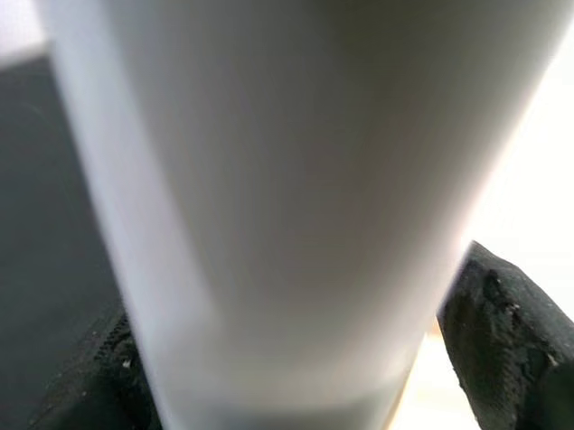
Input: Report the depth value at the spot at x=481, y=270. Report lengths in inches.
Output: approx. 2.8 in
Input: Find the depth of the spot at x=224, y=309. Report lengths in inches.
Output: approx. 2.4 in
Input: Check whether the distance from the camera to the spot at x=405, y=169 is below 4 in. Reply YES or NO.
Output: YES
